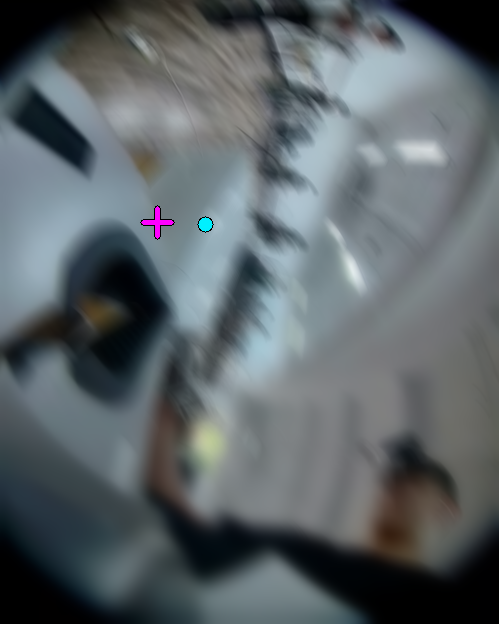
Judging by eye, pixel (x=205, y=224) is 23 cm from the camera.
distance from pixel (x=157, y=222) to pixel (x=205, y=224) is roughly 10 cm
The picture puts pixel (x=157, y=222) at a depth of 23 cm.
